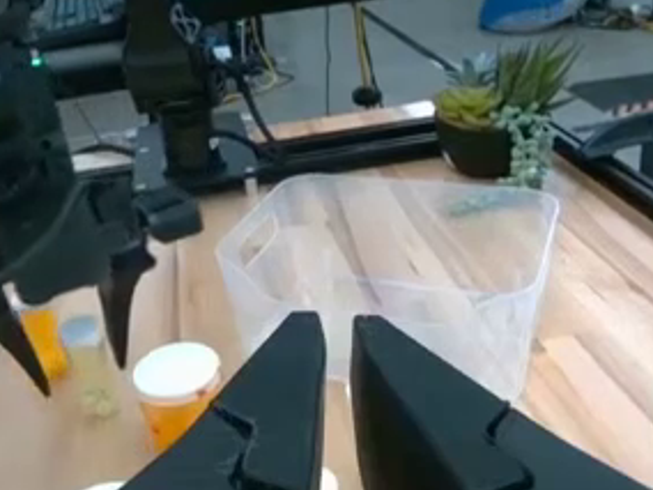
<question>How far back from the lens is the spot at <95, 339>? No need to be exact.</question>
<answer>52 cm</answer>
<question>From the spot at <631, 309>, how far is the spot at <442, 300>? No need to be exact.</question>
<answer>17 cm</answer>
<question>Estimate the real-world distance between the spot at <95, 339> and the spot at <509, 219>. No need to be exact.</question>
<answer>31 cm</answer>
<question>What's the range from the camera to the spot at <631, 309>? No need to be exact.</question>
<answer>51 cm</answer>
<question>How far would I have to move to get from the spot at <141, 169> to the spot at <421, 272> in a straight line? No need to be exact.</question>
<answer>32 cm</answer>
